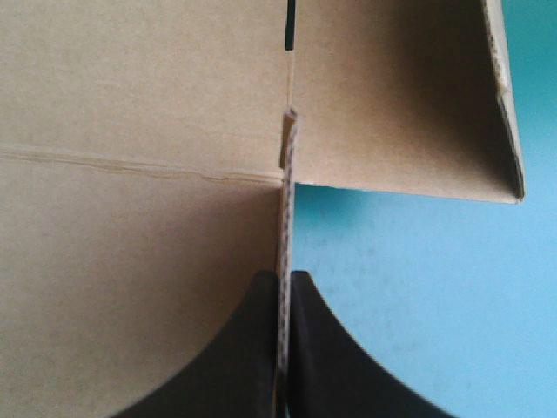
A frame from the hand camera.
Between the spot at pixel [412, 254] and the spot at pixel [253, 372], the more distant from the lens is the spot at pixel [412, 254].
The distance from the camera to the spot at pixel [547, 31] is 12 in.
distance from the spot at pixel [412, 254] to the spot at pixel [410, 399] is roughly 7 in
The camera is separated from the spot at pixel [552, 358] by 10 in.
The distance between the camera and the spot at pixel [335, 369] comes out to 3 in.
The spot at pixel [547, 31] lies at a distance from the spot at pixel [335, 369] of about 13 in.
